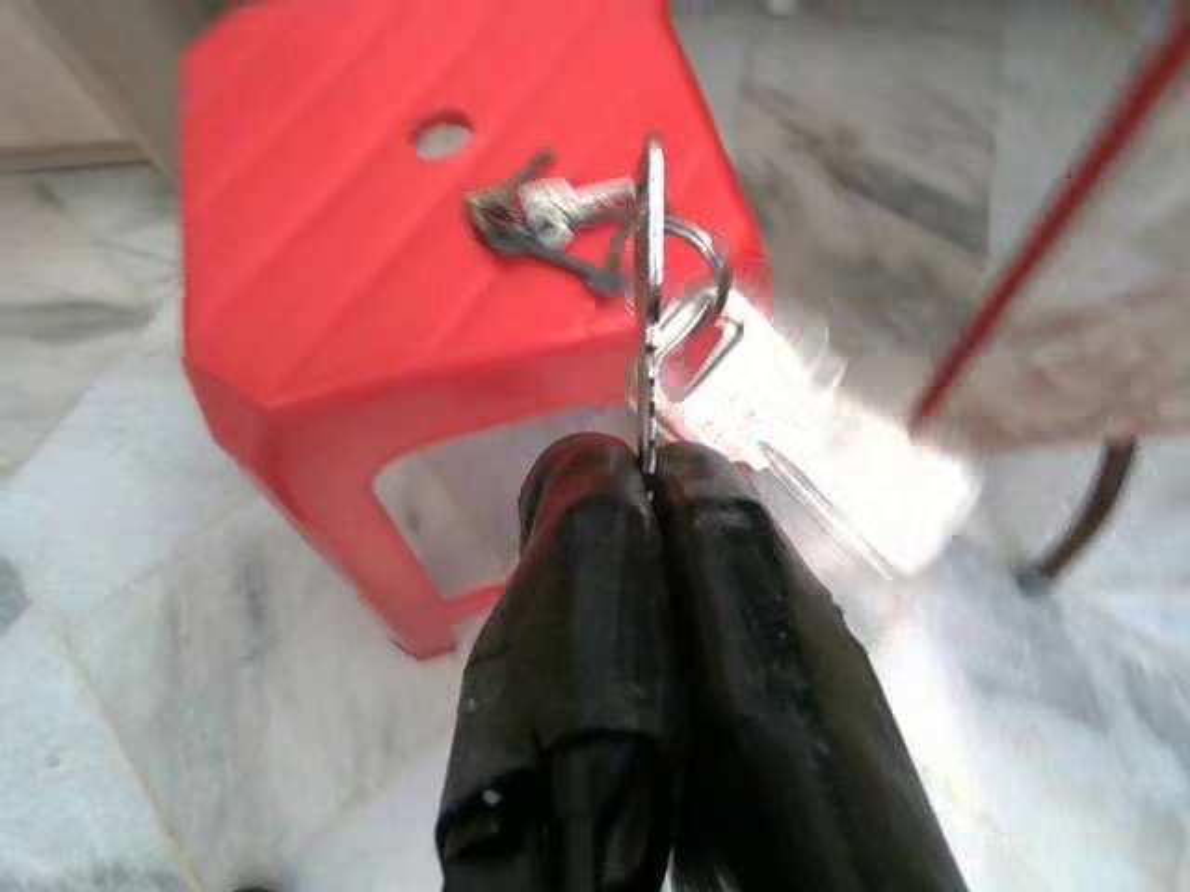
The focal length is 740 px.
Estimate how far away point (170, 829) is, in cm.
65.0
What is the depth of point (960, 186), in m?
0.86
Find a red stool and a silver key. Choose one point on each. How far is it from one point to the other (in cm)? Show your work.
Red stool: pixel (361, 335), depth ≈ 31.6 cm
Silver key: pixel (560, 209), depth ≈ 31.8 cm
Difference in the image plane ≈ 10.1 cm
Depth difference = 31.8 − 31.6 = 0.2 cm
Distance = √(difference in the image plane² + depth difference²) = √(10.1² + 0.2²) = 10.1 cm
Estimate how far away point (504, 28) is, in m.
0.39
